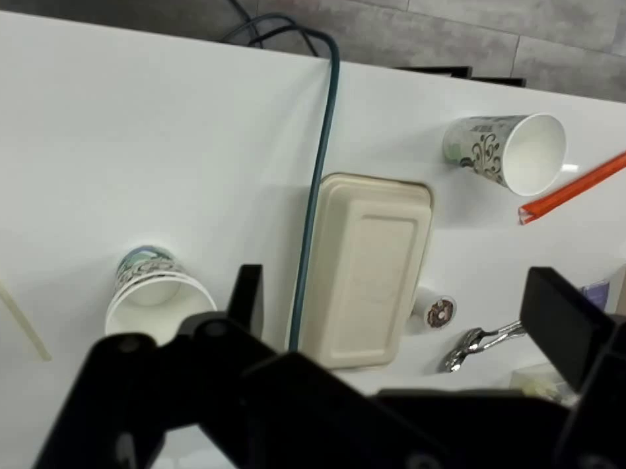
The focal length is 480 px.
Query: Is the cup at 510,148 more than 20 cm wide, edge to edge? Return a boolean.
Result: false
Query: Estimate the distance from the camera to the cup at 510,148.
Result: 50.4 cm or so.
